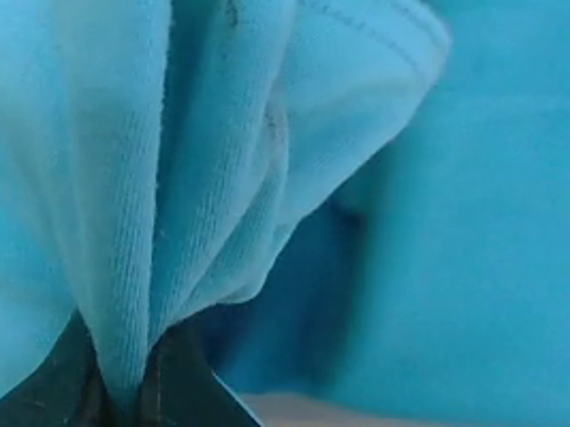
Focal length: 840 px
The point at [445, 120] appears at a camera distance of 8.8 inches.
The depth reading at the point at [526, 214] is 9.5 inches.
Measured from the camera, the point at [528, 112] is 9.4 inches away.
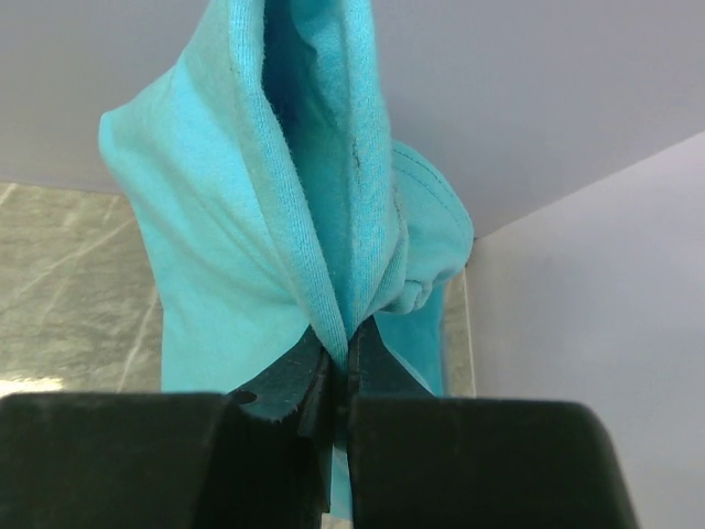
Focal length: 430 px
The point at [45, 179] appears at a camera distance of 15.0 inches.
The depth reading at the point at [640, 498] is 14.0 inches.
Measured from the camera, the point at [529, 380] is 18.7 inches away.
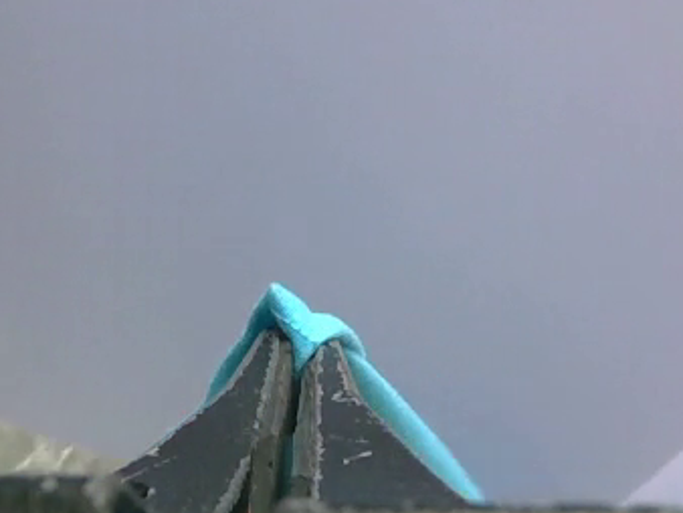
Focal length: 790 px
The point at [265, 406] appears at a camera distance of 4.1 inches.
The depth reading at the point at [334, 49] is 26.0 inches.
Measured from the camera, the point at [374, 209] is 29.6 inches away.
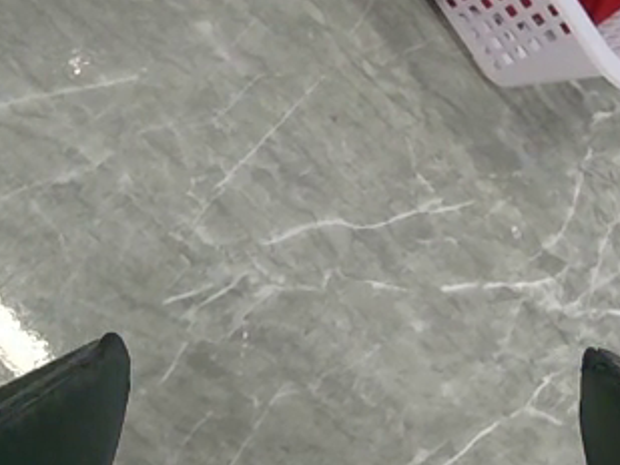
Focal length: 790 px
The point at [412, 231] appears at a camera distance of 16.3 inches.
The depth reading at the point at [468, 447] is 15.7 inches.
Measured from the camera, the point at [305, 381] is 14.4 inches away.
